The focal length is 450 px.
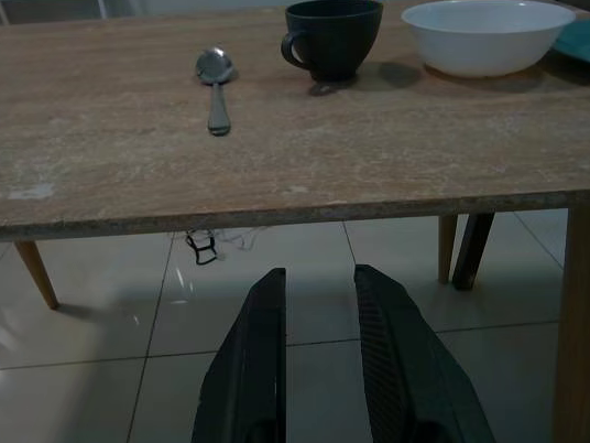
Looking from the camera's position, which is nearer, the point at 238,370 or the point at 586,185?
the point at 238,370

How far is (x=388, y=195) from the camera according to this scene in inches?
11.16

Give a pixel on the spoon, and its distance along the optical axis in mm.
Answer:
[216,86], 476 mm

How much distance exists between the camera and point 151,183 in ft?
1.029

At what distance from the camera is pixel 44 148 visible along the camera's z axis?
37.3 centimetres

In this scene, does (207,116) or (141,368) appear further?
(141,368)

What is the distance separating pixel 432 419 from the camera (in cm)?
6.4

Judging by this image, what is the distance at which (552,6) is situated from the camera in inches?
18.57

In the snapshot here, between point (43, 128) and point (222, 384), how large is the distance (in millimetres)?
425

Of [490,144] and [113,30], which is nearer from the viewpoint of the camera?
[490,144]

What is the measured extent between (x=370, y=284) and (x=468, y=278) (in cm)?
115.4

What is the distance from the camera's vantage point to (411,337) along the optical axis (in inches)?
3.06

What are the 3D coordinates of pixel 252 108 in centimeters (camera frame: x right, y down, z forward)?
(-4.0, -10.6, 42.2)

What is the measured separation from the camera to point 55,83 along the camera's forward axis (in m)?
0.533

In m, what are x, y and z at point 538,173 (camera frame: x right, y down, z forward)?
(0.158, -0.031, 0.294)

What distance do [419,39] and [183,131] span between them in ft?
0.849

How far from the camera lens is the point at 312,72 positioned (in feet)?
1.517

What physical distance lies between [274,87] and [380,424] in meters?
0.431
